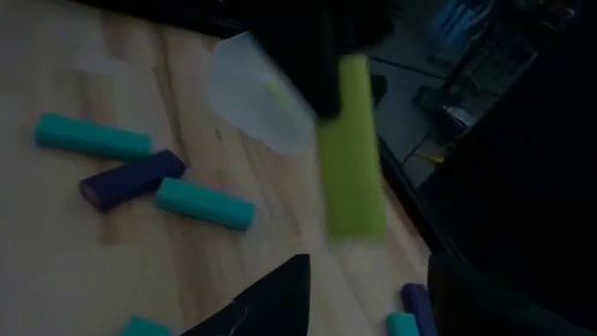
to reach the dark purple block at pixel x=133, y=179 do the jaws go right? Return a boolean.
False

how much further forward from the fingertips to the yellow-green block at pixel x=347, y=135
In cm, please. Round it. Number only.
6

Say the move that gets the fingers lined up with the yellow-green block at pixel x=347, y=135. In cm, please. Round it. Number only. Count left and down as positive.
0, -3

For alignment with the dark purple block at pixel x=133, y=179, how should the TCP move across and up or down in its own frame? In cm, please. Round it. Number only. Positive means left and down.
16, 2

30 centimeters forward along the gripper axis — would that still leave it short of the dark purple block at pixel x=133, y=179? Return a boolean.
False

